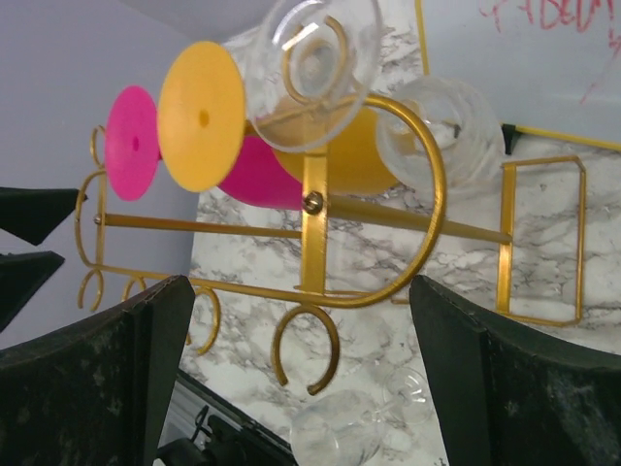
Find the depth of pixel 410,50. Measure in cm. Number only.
50.8
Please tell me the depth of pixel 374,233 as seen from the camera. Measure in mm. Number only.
524
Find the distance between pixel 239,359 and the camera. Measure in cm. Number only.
69.4
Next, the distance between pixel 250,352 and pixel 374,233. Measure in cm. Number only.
32.4
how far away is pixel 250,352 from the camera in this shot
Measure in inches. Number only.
26.5
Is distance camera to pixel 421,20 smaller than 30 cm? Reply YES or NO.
NO
